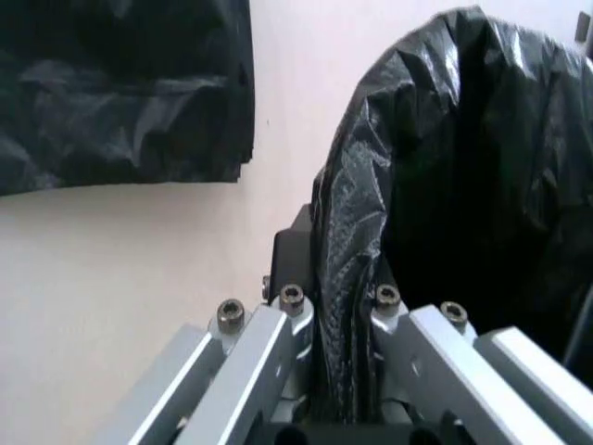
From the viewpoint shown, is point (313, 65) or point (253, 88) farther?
point (313, 65)

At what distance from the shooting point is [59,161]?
1.012ft

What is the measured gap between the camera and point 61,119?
0.993 ft

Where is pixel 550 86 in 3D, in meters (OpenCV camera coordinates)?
(0.128, -0.054, 0.150)

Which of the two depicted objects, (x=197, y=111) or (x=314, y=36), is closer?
(x=197, y=111)

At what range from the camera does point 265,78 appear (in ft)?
1.527

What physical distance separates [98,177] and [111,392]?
0.232m

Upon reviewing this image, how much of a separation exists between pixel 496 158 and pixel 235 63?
0.303 meters

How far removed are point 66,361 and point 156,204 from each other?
181 millimetres

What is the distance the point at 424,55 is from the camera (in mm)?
128

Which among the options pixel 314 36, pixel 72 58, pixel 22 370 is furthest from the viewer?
pixel 314 36

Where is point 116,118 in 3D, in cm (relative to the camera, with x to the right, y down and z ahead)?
(-19.7, -9.0, 32.4)

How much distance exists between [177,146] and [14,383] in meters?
0.277

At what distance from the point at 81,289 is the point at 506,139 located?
441mm

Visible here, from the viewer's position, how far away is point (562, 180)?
152mm

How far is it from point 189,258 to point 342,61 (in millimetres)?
372

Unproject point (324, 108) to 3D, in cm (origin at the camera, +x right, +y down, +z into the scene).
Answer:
(5.2, -16.3, 54.4)

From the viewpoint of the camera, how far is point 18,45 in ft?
0.905

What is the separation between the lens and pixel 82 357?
38.3cm

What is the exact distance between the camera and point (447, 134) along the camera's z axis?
0.459 feet

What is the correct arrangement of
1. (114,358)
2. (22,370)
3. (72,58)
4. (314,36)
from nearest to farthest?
(72,58) → (22,370) → (114,358) → (314,36)

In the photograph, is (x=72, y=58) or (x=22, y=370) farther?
(x=22, y=370)

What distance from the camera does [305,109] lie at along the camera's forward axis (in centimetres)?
52.0
